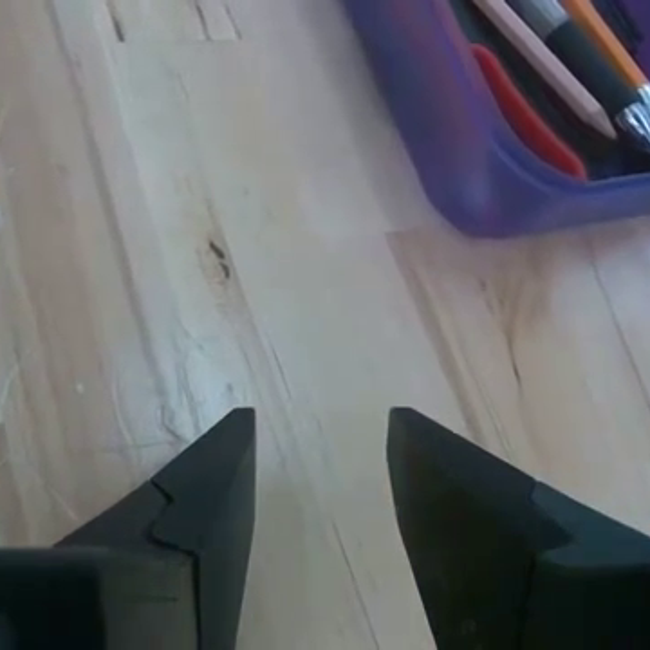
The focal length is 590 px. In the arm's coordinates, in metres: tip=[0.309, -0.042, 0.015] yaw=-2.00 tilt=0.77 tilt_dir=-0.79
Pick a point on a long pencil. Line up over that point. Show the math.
Long pencil: pixel (524, 38)
Spot straight below the gripper: (267, 452)
Error right in the image ≈ 0.084 m
Error up in the image ≈ 0.139 m
Image right, in the arm's axes = (cos(yaw), sin(yaw)) = (cos(-2.00), sin(-2.00)) = (-0.416, -0.909)
Image up, in the arm's axes = (-sin(yaw), cos(yaw)) = (0.909, -0.416)
Move = error right * image right + error up * image up = 0.084 * (-0.416, -0.909) + 0.139 * (0.909, -0.416) = (0.091, -0.134) m
Target = tip + move = (0.309, -0.042) + (0.091, -0.134) = (0.400, -0.176) m
Length of the move = sqrt(0.091^2 + (-0.134)^2) = 0.162 m
Lined up before the move (within 0.02 m)? 0.162 >= 0.02, so no
